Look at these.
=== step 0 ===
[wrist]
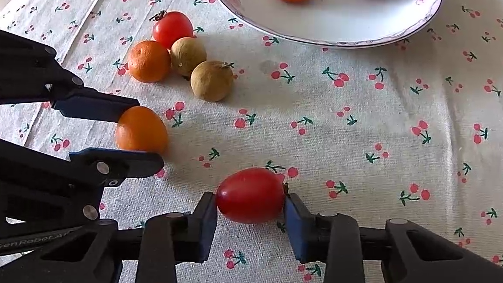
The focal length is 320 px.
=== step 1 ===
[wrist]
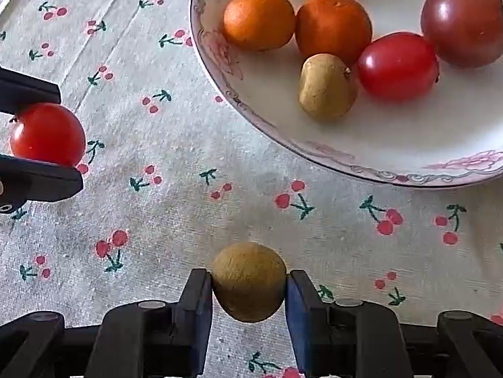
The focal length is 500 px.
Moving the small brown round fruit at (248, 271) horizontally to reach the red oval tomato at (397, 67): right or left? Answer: right
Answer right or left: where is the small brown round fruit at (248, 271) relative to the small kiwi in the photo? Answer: left
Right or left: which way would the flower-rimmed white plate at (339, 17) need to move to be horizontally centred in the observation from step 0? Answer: left
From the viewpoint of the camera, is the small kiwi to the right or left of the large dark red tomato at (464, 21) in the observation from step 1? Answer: left
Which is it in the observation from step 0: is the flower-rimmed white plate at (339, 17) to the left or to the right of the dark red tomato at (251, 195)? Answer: right
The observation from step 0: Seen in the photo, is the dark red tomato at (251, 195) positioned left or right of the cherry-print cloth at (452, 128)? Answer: left
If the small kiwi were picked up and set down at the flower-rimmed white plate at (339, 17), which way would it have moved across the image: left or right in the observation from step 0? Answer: right
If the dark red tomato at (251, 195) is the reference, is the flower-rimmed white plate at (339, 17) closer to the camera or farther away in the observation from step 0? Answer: farther
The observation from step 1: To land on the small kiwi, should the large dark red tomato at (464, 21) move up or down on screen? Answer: down
